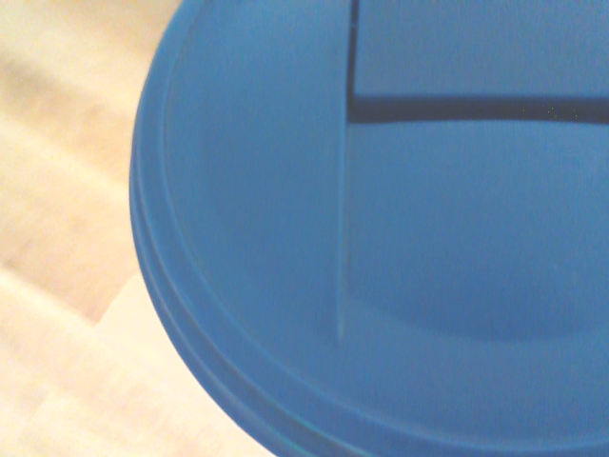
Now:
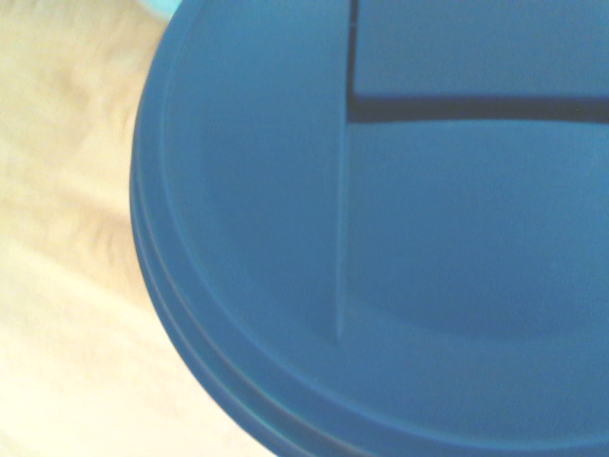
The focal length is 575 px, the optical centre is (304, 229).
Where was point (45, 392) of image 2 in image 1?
out of view
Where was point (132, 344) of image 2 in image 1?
out of view
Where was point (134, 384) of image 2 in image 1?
out of view
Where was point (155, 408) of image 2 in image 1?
out of view
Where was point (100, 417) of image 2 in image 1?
out of view
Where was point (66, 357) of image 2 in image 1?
out of view
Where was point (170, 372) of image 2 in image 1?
out of view
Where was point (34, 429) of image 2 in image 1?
out of view
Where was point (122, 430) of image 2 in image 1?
out of view
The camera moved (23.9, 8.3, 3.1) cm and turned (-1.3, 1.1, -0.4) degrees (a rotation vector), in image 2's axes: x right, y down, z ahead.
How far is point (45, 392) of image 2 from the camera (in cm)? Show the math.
Same point in image 1: out of view, so can't triangulate
Estimated depth ≈ 36.6 cm
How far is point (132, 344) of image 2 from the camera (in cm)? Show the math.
Same point in image 1: out of view, so can't triangulate
Estimated depth ≈ 37.2 cm
